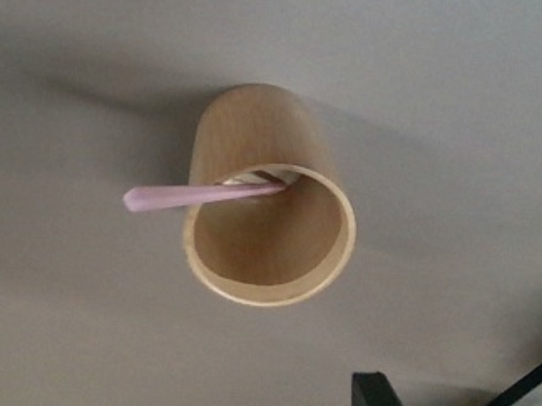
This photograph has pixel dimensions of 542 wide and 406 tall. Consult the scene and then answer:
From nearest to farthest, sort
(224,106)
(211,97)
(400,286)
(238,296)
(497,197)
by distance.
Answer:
(238,296) < (224,106) < (211,97) < (497,197) < (400,286)

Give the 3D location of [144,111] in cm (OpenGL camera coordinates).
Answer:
(-8.1, 5.9, -40.6)

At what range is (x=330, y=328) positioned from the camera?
19.41 inches

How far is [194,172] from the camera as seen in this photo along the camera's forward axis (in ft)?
1.091

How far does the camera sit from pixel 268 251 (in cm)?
36.4

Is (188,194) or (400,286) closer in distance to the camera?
(188,194)

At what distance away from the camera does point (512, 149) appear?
0.434 meters

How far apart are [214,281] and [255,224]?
0.238 ft

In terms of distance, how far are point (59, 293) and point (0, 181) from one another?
3.75 inches

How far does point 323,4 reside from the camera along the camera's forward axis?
0.382m

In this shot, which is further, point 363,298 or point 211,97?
point 363,298

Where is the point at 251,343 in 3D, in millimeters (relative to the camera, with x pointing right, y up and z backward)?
(-16, -104, -495)

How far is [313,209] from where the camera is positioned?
0.364 meters

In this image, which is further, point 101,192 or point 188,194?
point 101,192

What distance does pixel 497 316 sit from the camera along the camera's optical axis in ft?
1.624

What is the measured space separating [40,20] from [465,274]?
335 millimetres

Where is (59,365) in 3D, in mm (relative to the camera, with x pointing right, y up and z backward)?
(-163, -125, -496)

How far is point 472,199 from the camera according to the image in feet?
1.474

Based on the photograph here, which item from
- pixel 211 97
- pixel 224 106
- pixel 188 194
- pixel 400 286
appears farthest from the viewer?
pixel 400 286

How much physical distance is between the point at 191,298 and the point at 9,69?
0.205 metres

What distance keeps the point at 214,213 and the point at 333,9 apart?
14.1cm

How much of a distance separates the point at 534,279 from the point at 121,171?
300mm

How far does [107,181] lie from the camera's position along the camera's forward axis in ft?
1.400
